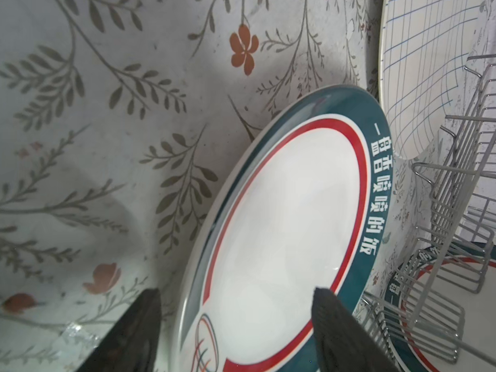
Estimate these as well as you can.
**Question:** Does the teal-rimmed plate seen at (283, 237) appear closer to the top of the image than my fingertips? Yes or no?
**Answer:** yes

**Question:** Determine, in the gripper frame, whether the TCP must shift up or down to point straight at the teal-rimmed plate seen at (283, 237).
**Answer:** down

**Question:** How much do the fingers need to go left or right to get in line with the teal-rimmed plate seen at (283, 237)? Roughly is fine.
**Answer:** right 3cm

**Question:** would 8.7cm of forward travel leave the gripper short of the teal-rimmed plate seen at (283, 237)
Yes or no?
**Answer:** no

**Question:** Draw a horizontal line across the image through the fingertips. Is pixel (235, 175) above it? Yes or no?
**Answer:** yes

